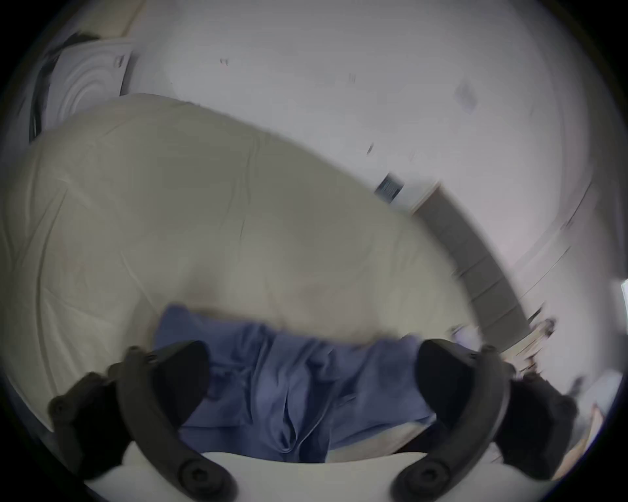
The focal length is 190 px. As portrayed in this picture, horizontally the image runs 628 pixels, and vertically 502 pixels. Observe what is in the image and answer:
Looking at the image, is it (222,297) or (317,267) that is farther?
(317,267)

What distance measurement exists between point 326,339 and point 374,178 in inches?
44.59

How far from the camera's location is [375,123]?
868mm

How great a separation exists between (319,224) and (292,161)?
0.383 metres

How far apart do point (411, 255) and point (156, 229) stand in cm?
87.9

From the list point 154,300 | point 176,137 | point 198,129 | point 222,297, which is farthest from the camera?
point 198,129

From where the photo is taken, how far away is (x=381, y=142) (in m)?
0.952

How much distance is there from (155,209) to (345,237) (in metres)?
0.431

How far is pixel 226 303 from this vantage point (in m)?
0.205

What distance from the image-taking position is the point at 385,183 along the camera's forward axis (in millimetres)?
1153

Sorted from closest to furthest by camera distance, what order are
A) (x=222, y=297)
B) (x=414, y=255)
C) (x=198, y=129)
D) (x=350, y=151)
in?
(x=222, y=297)
(x=198, y=129)
(x=414, y=255)
(x=350, y=151)

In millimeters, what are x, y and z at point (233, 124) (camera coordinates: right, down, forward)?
(-366, -581, 665)

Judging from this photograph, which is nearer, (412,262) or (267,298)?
(267,298)

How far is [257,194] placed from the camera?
382 mm

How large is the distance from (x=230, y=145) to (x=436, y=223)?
128.8cm

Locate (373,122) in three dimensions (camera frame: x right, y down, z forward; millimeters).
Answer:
(339, -743, 865)

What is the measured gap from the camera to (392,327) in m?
0.372

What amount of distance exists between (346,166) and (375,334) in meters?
1.011

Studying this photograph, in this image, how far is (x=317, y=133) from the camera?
35.75 inches

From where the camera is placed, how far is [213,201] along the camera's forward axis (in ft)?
0.958

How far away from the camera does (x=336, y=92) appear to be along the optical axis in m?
0.741

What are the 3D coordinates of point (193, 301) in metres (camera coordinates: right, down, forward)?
(-0.138, 0.057, 0.179)

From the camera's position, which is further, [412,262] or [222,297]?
[412,262]
